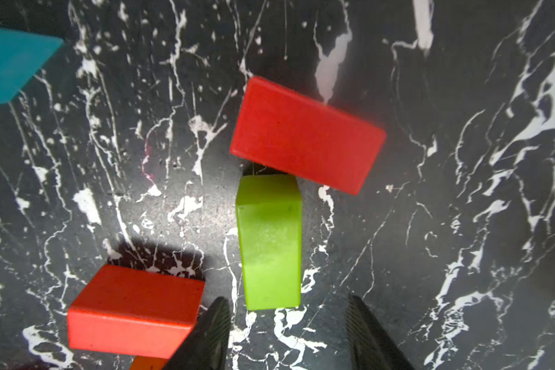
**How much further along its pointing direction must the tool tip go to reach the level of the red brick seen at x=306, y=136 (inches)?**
approximately 1 in

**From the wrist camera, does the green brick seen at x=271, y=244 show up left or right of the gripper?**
left

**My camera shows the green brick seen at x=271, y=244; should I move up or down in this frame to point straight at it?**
up

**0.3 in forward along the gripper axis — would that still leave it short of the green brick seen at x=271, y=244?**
yes

